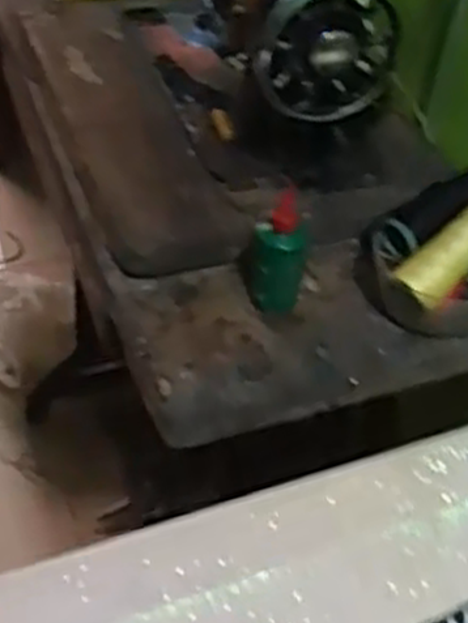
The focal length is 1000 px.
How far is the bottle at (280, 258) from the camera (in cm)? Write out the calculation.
Edge pixels: (285, 189), (274, 315)
Real span ≈ 10.7 cm
Apparent span = sqrt((285 - 274)^2 + (315 - 189)^2) = 126 px
Depth = focal length * real span / apparent span = 1000 * 10.7 / 126 = 84.9 cm
